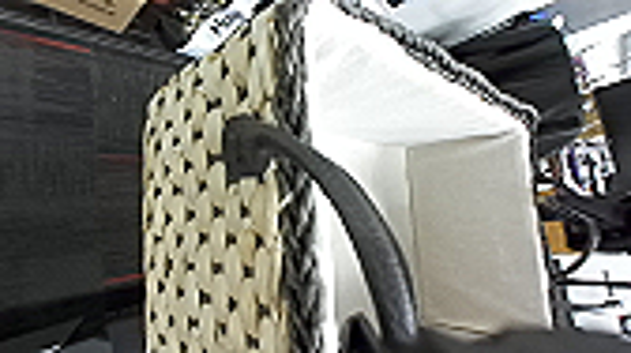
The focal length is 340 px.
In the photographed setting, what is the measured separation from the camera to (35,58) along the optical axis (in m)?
0.833

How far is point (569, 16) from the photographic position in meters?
1.844

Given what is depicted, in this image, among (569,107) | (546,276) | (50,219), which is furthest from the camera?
(569,107)

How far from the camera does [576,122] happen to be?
124.9cm

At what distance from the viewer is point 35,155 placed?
2.602 feet

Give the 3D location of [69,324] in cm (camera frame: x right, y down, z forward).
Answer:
(-45.7, 26.3, 63.2)

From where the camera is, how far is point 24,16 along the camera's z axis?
66.0cm

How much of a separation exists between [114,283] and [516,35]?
1.727 metres

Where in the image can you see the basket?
(215, 245)

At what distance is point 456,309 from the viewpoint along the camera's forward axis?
0.450 m

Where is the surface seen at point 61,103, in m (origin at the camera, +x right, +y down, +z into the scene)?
(-0.636, -0.211, 0.854)

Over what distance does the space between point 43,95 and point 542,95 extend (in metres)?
1.627

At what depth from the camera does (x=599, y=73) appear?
2.264 m

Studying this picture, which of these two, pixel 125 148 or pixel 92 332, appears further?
pixel 125 148

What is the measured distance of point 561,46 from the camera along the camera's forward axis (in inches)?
51.07

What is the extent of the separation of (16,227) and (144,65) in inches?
22.50

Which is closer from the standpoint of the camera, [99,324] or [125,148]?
[99,324]

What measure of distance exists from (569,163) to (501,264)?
1632 millimetres
